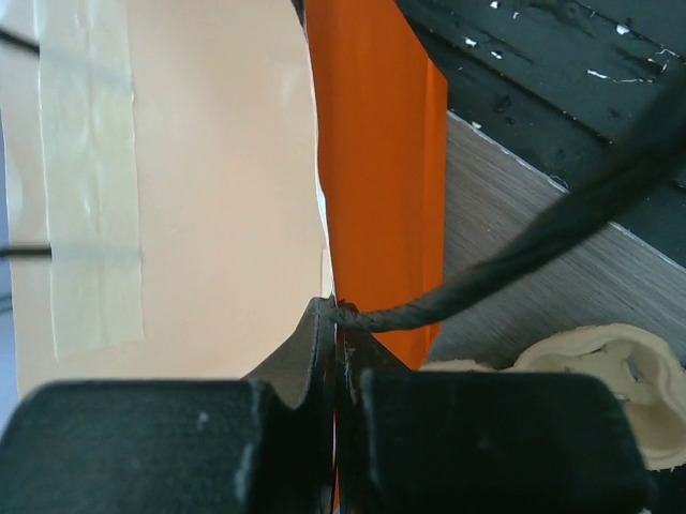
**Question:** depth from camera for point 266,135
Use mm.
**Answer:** ~263 mm

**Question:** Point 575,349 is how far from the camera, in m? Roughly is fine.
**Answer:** ~0.30 m

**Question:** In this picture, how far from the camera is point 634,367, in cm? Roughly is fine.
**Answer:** ~31 cm

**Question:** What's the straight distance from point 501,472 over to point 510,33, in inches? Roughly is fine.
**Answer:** ~14 in

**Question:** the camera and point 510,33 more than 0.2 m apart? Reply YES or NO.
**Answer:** YES

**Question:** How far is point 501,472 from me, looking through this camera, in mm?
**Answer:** ~30 mm

